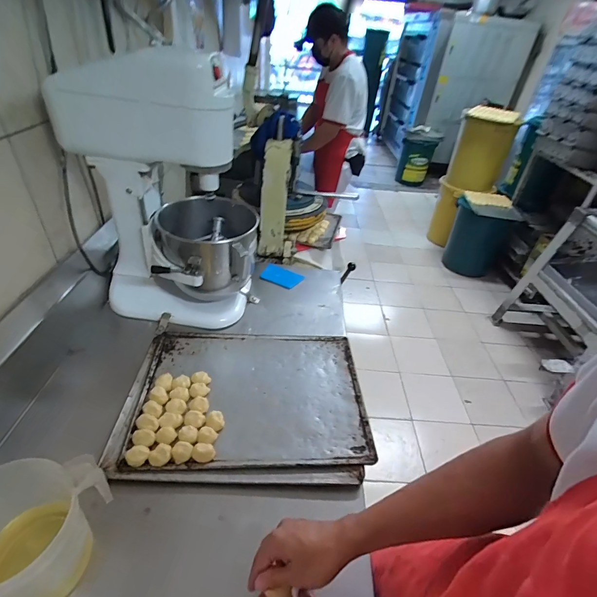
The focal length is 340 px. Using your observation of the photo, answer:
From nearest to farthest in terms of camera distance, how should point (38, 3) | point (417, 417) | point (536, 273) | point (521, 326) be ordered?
1. point (38, 3)
2. point (417, 417)
3. point (536, 273)
4. point (521, 326)

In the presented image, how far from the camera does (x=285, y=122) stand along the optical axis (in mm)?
1085

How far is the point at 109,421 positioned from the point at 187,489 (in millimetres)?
296

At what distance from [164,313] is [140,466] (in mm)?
382

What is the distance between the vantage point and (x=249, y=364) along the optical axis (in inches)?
30.89

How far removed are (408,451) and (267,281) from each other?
1.084 m

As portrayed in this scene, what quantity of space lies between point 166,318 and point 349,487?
57.1cm

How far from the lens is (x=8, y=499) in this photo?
0.416 m

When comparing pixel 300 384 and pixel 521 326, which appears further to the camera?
pixel 521 326

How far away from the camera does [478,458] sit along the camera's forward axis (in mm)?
381

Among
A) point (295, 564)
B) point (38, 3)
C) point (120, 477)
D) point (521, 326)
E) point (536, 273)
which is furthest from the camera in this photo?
point (521, 326)

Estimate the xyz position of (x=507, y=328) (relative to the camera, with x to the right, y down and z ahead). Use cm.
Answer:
(136.4, 19.5, 224.2)

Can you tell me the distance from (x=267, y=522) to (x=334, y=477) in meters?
0.133

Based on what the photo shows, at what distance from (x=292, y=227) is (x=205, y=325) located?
0.549 m

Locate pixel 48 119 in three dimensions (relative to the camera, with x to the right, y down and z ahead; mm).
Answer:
(-497, -357, 685)

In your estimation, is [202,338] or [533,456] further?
[202,338]

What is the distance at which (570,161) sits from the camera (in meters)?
1.965

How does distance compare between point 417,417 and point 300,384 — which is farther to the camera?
point 417,417

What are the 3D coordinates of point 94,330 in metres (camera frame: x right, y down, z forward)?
(-0.485, 0.076, 0.818)

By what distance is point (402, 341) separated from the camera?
2.064 meters

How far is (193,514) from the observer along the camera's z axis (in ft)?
1.810

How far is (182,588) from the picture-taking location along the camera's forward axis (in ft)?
1.600

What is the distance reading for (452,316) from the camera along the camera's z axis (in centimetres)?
227.7
